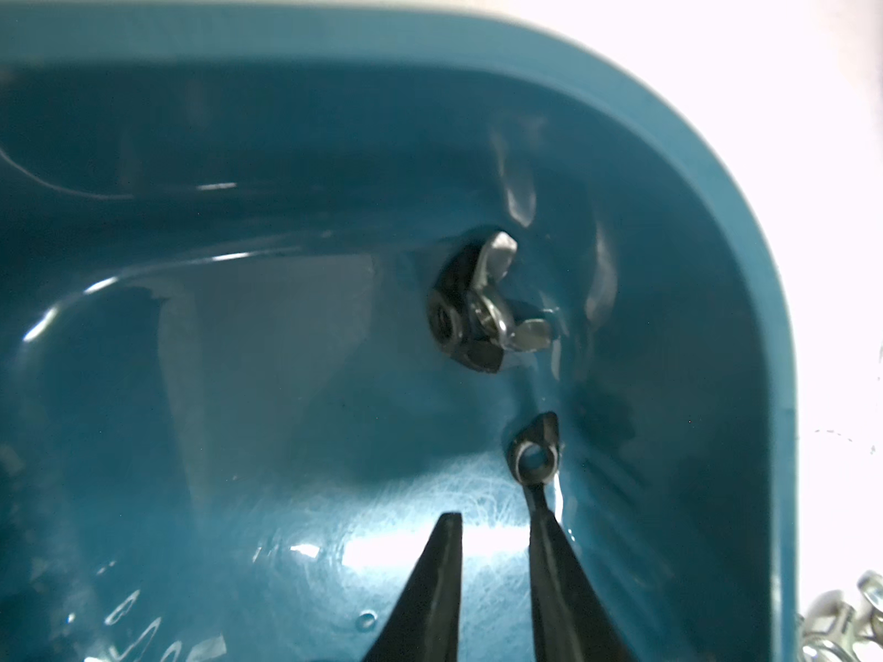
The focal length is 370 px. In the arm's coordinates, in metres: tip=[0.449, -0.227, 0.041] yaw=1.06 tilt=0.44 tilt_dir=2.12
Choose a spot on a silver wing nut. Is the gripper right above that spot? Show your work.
Silver wing nut: at (505, 325)
Where the gripper would land: (481, 487)
Gap right in the image ≈ 0.004 m
Gap up in the image ≈ 0.049 m
Image right, in the arm's axes = (cos(yaw), sin(yaw)) = (cos(1.06), sin(1.06)) = (0.489, 0.872)
Image up, in the arm's axes = (-sin(yaw), cos(yaw)) = (-0.872, 0.489)
Move = gap right × image right + gap up × image up = 0.004 × (0.489, 0.872) + 0.049 × (-0.872, 0.489) = (-0.041, 0.027) m
New position = tip + move = (0.449, -0.227) + (-0.041, 0.027) = (0.408, -0.200) m
Distance to move = √((-0.041)² + 0.027²) = 0.049 m
Lined up (within 0.02 m)? 0.049 ≥ 0.02, so no
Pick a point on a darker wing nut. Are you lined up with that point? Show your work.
Darker wing nut: at (534, 458)
Where the gripper would land: (481, 487)
Gap right in the image ≈ 0.017 m
Gap up in the image ≈ 0.009 m
Image right, in the arm's axes = (cos(yaw), sin(yaw)) = (cos(1.06), sin(1.06)) = (0.489, 0.872)
Image up, in the arm's axes = (-sin(yaw), cos(yaw)) = (-0.872, 0.489)
Move = gap right × image right + gap up × image up = 0.017 × (0.489, 0.872) + 0.009 × (-0.872, 0.489) = (0.000, 0.019) m
New position = tip + move = (0.449, -0.227) + (0.000, 0.019) = (0.449, -0.208) m
Distance to move = √(0.000² + 0.019²) = 0.019 m
Lined up (within 0.02 m)? 0.019 < 0.02, so yes
